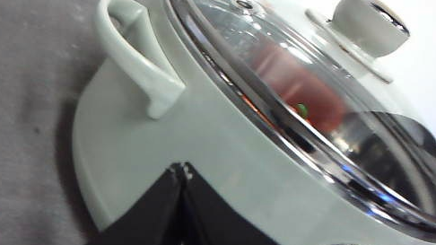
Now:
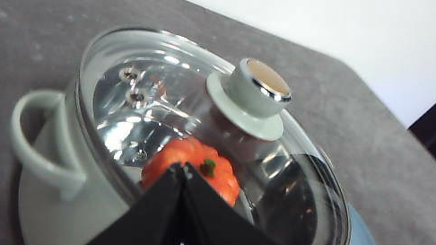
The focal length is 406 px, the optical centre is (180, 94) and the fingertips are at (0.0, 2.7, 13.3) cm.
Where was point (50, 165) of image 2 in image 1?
[145, 61]
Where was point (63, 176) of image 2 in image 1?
[158, 77]
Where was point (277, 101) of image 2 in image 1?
[400, 30]
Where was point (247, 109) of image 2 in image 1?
[358, 39]
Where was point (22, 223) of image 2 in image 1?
[79, 160]
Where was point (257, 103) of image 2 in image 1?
[373, 31]
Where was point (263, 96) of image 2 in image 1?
[384, 21]
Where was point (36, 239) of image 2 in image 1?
[101, 172]
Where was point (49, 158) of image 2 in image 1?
[144, 56]
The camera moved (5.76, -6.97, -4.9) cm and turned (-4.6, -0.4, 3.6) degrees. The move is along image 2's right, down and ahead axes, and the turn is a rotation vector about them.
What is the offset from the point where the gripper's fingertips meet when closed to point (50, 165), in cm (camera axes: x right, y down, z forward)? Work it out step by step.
In image 1: (145, 61)
Lens distortion: small
Corrected for the turn = (145, 61) rotated by (4.6, 0.4, -3.6) degrees = (144, 30)
Disparity in y = 30 - 165 = -135 px
Pixels from centre = 30 - 94 = -64 px
Depth = (focal length * move down - pixels from centre * move ahead) / disparity = (406 * (-6.97) - (-64) * (-4.9)) / (-135) = (-2829.82 - 313.6) / (-135) = -3143.42 / (-135) = 23.3 cm
Right of the camera = (x - centre x) * depth / focal length = (50 - 180) * 23.3 / 406 = -7.5 cm
Down from the camera = (y - centre y) * depth / focal length = (165 - 94) * 23.3 / 406 = 4.1 cm
Offset = (right, down, depth) - fingertips = (-7.5, 4.1, 23.3) - (0.0, 2.7, 13.3) = (-7.5, 1.4, 10.0) cm
Would the fingertips close on that exact spot? no
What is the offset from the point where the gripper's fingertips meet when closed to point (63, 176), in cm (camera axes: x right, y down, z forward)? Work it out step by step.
In image 1: (158, 77)
Lens distortion: small
Corrected for the turn = (158, 77) rotated by (4.6, 0.4, -3.6) degrees = (159, 46)
Disparity in y = 46 - 176 = -130 px
Pixels from centre = 46 - 94 = -48 px
Depth = (focal length * move down - pixels from centre * move ahead) / disparity = (406 * (-6.97) - (-48) * (-4.9)) / (-130) = (-2829.82 - 235.2) / (-130) = -3065.02 / (-130) = 23.6 cm
Right of the camera = (x - centre x) * depth / focal length = (63 - 180) * 23.6 / 406 = -6.8 cm
Down from the camera = (y - centre y) * depth / focal length = (176 - 94) * 23.6 / 406 = 4.8 cm
Offset = (right, down, depth) - fingertips = (-6.8, 4.8, 23.6) - (0.0, 2.7, 13.3) = (-6.8, 2.1, 10.3) cm
Would the fingertips close on that exact spot? no
